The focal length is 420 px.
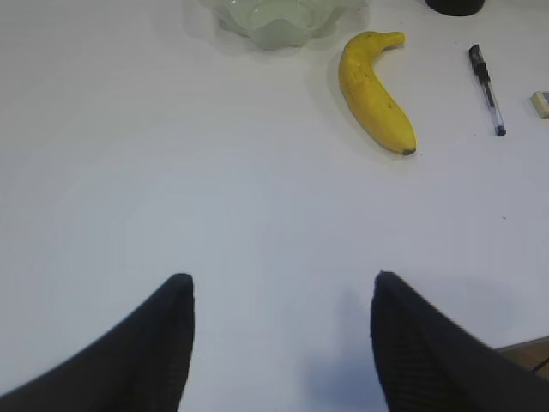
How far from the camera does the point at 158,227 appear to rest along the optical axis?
389 mm

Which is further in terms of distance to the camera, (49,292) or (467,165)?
(467,165)

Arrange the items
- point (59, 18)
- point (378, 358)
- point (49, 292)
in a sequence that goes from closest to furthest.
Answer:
point (378, 358) < point (49, 292) < point (59, 18)

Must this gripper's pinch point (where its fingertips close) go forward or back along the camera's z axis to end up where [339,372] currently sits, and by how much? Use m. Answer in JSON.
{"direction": "forward", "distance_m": 0.193}

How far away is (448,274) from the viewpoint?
0.358 m

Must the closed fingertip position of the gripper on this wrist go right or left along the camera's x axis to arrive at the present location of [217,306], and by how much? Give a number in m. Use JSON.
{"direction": "left", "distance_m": 0.049}

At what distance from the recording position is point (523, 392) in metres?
0.065

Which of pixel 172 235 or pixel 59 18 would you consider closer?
pixel 172 235

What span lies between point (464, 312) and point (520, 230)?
0.103 m

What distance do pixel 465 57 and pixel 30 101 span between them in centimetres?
52.2

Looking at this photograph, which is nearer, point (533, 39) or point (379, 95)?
point (379, 95)

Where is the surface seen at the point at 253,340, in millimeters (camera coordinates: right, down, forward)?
(-16, 115, 328)

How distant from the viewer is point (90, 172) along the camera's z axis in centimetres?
42.9

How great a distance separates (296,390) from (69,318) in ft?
0.615

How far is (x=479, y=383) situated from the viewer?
2.67 inches

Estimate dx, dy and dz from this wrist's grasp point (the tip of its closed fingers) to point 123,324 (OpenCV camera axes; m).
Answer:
(-0.034, -0.004, -0.031)

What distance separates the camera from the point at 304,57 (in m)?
0.532

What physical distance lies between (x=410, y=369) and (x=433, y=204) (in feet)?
1.094

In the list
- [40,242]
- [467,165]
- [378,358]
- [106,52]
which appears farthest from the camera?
[106,52]

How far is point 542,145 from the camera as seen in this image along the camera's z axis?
17.36 inches

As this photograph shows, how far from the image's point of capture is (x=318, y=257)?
14.49 inches

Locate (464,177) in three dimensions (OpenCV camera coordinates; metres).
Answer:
(0.187, -0.015, 0.419)

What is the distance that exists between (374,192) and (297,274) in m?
0.115

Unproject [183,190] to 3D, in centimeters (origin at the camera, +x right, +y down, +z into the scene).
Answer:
(-9.0, -0.2, 41.3)

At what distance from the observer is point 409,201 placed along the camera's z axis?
1.319 ft

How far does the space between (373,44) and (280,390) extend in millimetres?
383

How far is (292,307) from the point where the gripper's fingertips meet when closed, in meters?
0.231
